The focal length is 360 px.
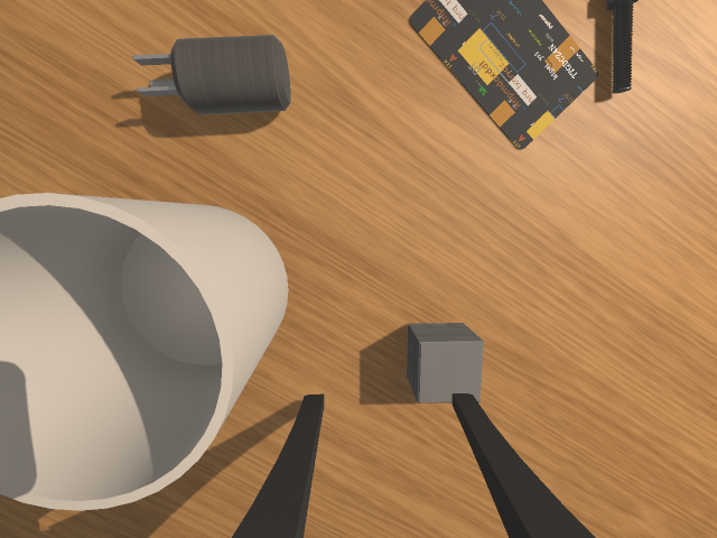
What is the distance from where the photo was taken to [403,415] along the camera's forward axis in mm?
204

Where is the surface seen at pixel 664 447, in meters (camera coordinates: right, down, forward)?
(0.184, 0.107, 0.214)

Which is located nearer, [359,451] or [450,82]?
[450,82]

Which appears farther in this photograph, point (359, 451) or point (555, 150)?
point (359, 451)

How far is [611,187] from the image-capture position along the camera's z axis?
189 mm

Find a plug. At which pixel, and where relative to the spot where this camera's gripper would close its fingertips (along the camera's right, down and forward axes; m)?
(224, 74), offset (-0.065, -0.126, 0.017)

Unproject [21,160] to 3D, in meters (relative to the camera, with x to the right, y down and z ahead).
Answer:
(-0.166, -0.053, 0.176)

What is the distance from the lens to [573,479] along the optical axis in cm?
21.4

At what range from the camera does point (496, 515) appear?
21.6cm

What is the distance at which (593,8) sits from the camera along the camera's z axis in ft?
0.577

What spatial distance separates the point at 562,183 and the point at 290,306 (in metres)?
0.158

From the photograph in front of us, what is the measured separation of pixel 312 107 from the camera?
17.7 cm

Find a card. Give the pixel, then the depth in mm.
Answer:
[508, 59], 177 mm

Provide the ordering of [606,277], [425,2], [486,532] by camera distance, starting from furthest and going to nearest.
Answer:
[486,532] → [606,277] → [425,2]

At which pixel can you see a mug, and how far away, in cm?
[123, 341], 17.4 cm

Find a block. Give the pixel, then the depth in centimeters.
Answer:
[444, 361], 16.7 centimeters

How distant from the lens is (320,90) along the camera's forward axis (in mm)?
176

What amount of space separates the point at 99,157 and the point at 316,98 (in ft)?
0.366

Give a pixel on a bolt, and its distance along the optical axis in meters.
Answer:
(622, 43), 0.170 meters

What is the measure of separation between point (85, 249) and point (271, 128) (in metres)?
0.098

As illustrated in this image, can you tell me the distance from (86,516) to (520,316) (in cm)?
27.2

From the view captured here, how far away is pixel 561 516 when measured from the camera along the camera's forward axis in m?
0.074
